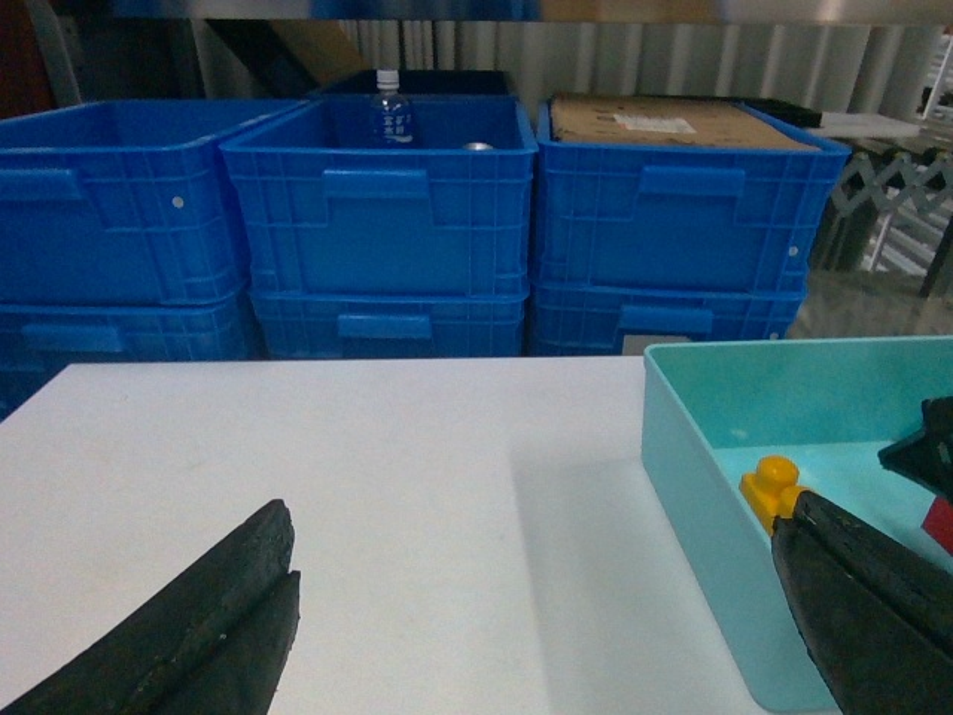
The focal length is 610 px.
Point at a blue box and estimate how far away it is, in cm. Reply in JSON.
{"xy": [425, 219], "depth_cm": 61.5}
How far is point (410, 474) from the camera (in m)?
0.490
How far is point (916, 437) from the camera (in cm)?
36.9
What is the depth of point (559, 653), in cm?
34.9
